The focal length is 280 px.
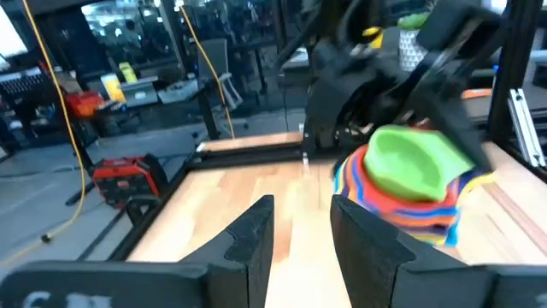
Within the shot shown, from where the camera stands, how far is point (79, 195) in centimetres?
250.5

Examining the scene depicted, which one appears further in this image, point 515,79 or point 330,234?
point 515,79

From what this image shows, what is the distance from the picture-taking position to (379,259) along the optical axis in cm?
6.5

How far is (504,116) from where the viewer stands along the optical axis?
0.567 m

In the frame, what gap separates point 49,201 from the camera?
2.517 meters

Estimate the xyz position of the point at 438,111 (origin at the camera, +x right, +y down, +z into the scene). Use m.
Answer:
(0.134, -0.037, 0.226)

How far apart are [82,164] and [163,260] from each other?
2.238m

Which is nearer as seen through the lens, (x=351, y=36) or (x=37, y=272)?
(x=37, y=272)

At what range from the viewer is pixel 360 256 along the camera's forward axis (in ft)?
0.251

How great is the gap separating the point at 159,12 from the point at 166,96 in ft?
6.449

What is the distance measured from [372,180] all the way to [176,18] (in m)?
3.534

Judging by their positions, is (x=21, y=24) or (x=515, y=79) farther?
(x=21, y=24)

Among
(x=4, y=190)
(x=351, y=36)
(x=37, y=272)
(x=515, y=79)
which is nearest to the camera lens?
(x=37, y=272)

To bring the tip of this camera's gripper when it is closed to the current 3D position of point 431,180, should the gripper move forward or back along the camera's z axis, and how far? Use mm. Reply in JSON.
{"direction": "forward", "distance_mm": 96}

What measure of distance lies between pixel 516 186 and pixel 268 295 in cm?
45.0

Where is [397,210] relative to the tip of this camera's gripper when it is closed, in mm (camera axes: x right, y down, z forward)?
(82, 21, 98)

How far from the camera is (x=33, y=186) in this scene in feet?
9.436

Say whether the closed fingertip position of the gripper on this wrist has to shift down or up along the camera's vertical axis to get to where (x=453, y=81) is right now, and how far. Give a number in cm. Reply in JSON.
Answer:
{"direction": "up", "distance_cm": 8.2}

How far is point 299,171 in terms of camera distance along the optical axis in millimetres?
639

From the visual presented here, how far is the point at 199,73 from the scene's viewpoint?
8.616 ft

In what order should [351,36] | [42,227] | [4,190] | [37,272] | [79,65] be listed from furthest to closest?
1. [79,65]
2. [4,190]
3. [42,227]
4. [351,36]
5. [37,272]

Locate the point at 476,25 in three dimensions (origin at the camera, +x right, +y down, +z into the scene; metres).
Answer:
(0.152, -0.100, 0.208)

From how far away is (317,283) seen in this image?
1.239 ft

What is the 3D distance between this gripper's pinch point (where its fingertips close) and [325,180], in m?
0.487

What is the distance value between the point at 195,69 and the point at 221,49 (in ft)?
2.072

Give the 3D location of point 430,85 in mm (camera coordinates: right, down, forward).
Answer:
(129, -60, 230)

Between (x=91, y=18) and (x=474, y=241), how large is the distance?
4146mm
